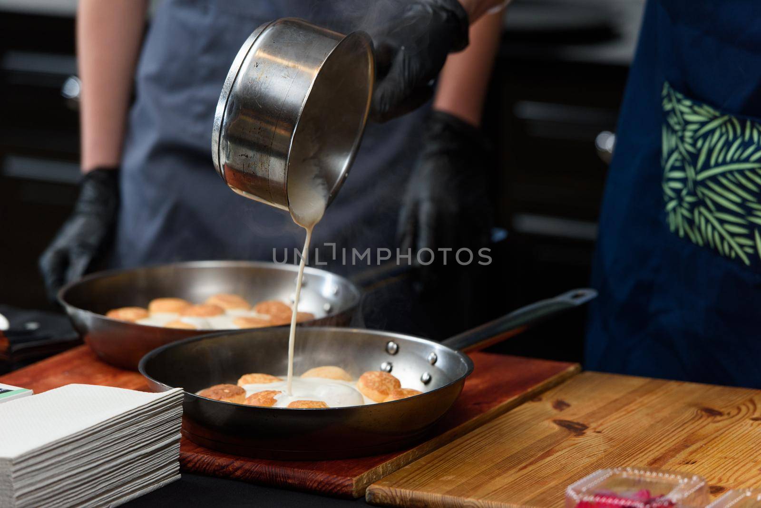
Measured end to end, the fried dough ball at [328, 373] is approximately 42 mm.
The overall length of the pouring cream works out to 195 mm.
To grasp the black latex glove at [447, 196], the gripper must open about 96 mm.
